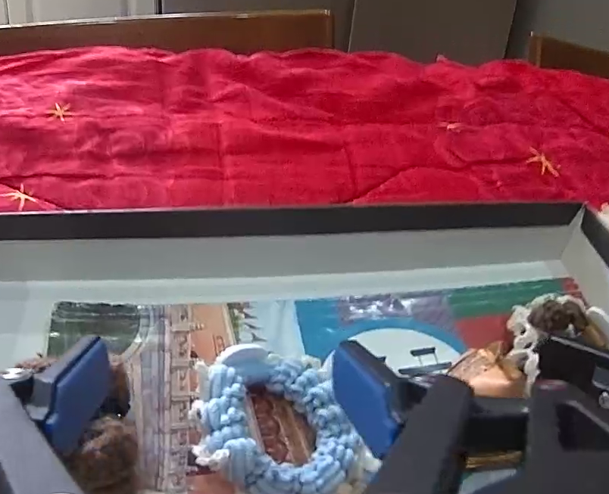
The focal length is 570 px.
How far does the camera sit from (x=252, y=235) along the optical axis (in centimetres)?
25.3

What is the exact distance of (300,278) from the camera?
0.858 ft

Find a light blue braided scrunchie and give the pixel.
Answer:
[279, 428]

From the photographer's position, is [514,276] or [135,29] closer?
[514,276]

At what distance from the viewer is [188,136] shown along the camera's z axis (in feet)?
1.144

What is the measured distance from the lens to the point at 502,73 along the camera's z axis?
496 millimetres

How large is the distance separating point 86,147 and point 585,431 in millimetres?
321

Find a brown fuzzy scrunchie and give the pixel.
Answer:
(104, 451)

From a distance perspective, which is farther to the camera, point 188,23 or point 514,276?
point 188,23

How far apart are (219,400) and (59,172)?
20.0 cm

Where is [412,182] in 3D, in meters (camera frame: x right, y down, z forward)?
(0.069, -0.040, 0.353)

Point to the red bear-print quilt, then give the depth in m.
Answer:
(233,125), 0.363 m

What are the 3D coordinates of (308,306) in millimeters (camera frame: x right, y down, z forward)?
(2, 27, 251)

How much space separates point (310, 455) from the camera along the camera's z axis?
7.83 inches

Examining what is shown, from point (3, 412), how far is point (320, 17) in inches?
20.28

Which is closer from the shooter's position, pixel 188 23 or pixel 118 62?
pixel 118 62

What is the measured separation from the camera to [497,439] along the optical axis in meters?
0.097

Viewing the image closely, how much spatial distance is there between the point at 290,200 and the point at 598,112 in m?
0.337

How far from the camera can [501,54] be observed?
1.413 metres

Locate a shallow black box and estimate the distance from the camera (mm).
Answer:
(271, 216), 252 mm

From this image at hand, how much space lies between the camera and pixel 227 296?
0.248m
